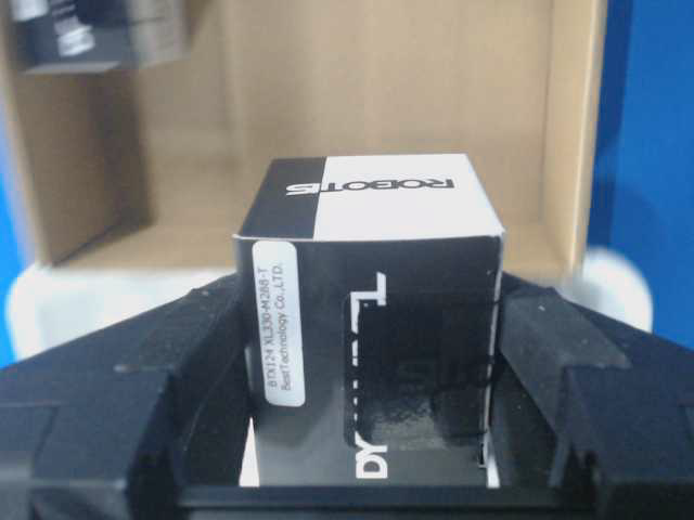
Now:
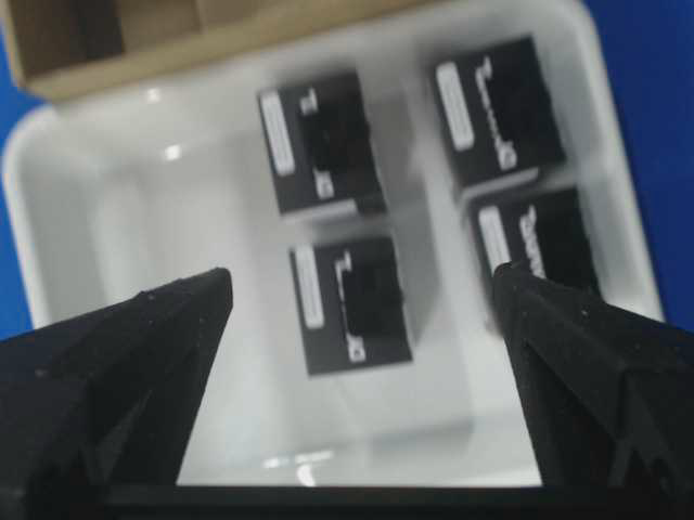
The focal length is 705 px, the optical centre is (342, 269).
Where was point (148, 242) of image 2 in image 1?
hidden
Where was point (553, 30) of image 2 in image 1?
[617, 284]
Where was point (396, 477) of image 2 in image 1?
out of view
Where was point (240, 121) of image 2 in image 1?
hidden
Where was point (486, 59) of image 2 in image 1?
hidden
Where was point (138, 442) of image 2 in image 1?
on the gripper
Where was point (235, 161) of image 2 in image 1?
hidden
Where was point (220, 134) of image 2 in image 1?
hidden
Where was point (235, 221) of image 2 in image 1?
hidden
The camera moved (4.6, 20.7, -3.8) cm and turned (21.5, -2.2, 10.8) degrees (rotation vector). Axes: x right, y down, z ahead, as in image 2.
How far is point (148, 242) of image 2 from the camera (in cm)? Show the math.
In image 1: hidden, so can't triangulate
Estimated depth ~ 37.8 cm
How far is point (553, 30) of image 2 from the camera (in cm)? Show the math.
In image 1: (617, 284)
Lens distortion: small
With the camera's turn undone = (617, 284) rotated by (-21.5, 2.2, -10.8) degrees = (693, 503)
Shift in y = 503 - 30 = 473 px
Pixels from centre = 503 - 269 = 234 px
Depth = (focal length * move down - pixels from centre * move ahead) / shift = (705 * 20.7 - 234 * (-3.8)) / 473 = (14593.5 - (-889.2)) / 473 = 15482.7 / 473 = 32.7 cm
